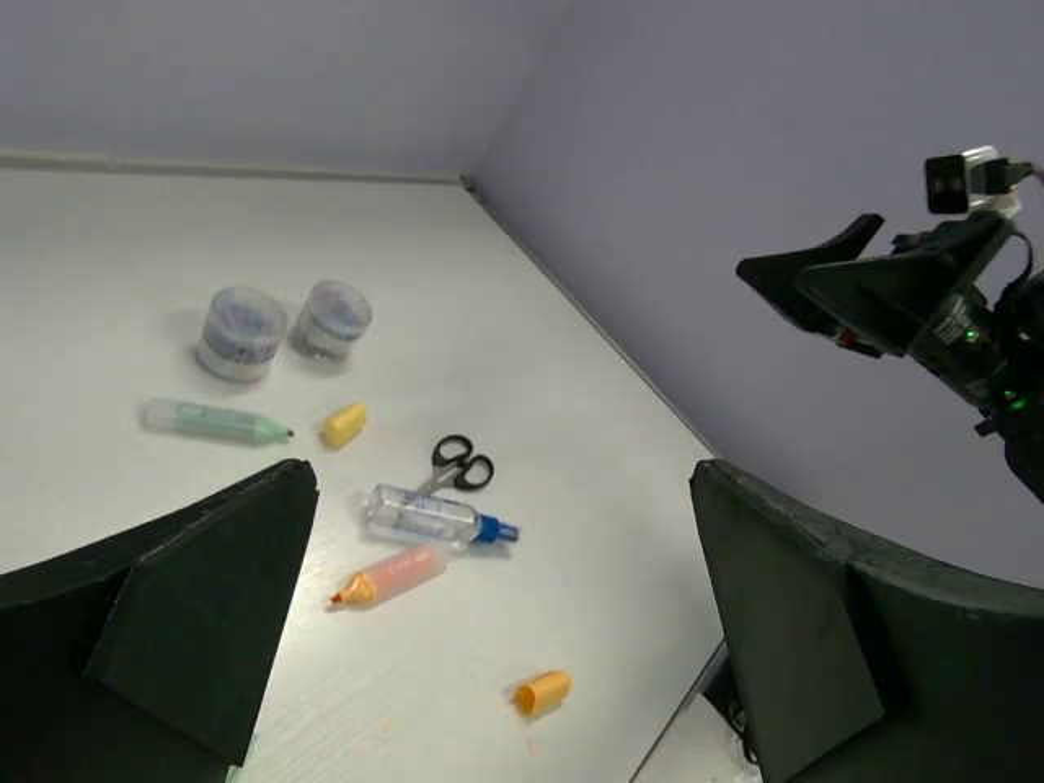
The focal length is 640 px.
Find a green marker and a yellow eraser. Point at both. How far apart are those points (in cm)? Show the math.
Green marker: pixel (165, 415), depth ≈ 45.1 cm
Yellow eraser: pixel (346, 423), depth ≈ 52.6 cm
Gap across the image ≈ 10.9 cm
Depth gap = 52.6 − 45.1 = 7.5 cm
Distance = √(gap across the image² + depth gap²) = √(10.9² + 7.5²) = 13.2 cm
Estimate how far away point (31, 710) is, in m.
0.067
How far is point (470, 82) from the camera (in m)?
0.890
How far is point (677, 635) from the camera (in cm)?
59.9
